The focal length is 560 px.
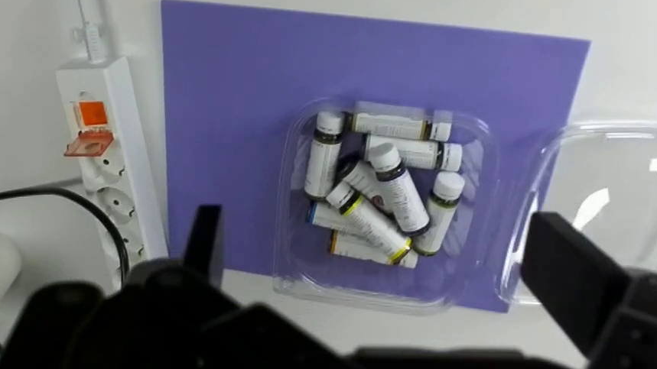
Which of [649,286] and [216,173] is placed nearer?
[649,286]

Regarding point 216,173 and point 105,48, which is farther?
point 216,173

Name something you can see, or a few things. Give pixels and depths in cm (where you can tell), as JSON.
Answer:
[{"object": "clear container", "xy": [307, 263]}, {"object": "bottles", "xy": [406, 203], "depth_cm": 44.7}]

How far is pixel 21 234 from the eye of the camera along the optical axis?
0.560 meters

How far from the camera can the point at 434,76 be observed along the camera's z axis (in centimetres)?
44.5

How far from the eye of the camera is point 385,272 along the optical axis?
0.534 metres

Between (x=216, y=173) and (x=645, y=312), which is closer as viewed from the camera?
(x=645, y=312)

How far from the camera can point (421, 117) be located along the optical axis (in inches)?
17.39

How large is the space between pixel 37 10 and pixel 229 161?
20.5 centimetres

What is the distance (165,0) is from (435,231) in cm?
29.0

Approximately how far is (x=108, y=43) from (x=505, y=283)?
1.341 ft

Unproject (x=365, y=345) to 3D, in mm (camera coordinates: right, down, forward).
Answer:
(37, 165, 587)

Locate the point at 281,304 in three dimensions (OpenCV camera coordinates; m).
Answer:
(-0.049, 0.122, 0.573)

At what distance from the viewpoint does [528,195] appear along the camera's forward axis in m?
0.487

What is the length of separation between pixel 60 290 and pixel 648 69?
17.65 inches

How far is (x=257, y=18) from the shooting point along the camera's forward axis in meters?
0.434

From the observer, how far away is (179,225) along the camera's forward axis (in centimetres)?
53.5

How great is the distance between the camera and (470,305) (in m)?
0.548
